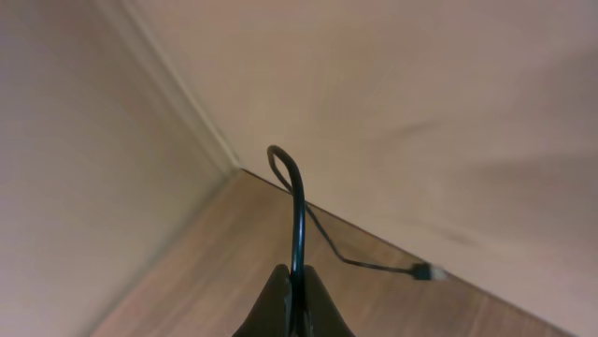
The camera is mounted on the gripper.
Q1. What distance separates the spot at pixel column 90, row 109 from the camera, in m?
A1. Roughly 0.428 metres

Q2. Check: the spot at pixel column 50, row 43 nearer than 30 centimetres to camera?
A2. No

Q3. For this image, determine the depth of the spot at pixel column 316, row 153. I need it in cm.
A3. Roughly 40.8 centimetres

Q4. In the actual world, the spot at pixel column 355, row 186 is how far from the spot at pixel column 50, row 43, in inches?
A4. Roughly 16.8 inches

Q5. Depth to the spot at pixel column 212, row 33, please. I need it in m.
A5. Roughly 0.343 metres

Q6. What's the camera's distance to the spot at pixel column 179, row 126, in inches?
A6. Roughly 21.6 inches

